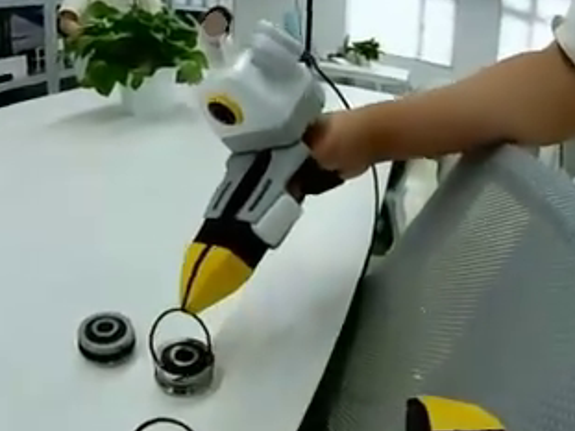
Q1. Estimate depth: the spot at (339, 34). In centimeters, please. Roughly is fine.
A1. ~539 centimeters

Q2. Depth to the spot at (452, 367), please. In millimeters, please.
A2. ~214 millimeters

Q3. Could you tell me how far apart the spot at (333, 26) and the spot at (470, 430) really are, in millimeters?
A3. ~6048 millimeters

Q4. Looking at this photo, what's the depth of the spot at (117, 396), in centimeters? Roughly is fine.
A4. ~22 centimeters

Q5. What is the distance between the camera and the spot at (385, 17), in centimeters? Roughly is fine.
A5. ~513 centimeters

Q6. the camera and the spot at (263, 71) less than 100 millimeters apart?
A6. no

